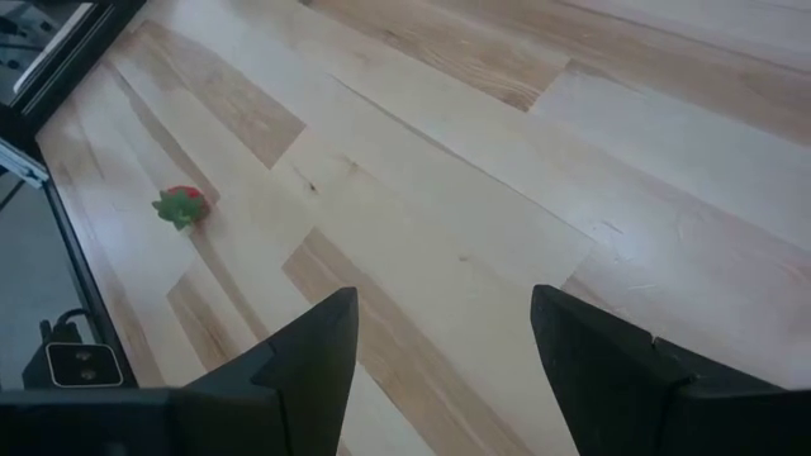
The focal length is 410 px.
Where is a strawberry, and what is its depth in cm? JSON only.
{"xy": [181, 207], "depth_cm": 32.3}
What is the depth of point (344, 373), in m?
0.089
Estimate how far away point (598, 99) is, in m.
0.237
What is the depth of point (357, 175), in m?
0.291
